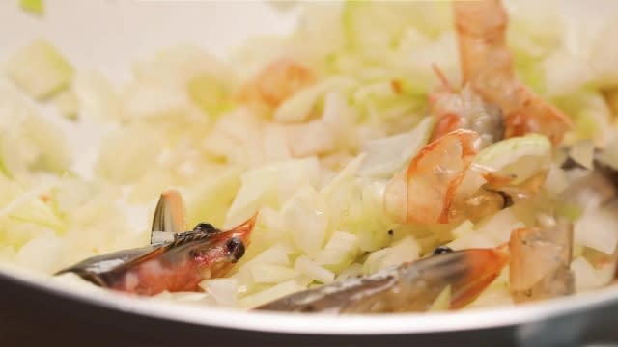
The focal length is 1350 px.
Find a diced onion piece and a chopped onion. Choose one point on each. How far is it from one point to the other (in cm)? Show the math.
Diced onion piece: pixel (271, 187), depth ≈ 29.9 cm
Chopped onion: pixel (517, 156), depth ≈ 27.4 cm
Offset across the image ≈ 5.1 cm
Depth offset = 29.9 − 27.4 = 2.5 cm
Straight-line distance = √(offset across the image² + depth offset²) = √(5.1² + 2.5²) = 5.7 cm
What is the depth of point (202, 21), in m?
0.379
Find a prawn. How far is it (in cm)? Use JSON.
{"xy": [404, 285], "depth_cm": 24.3}
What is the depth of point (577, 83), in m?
0.329
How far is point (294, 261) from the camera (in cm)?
27.8
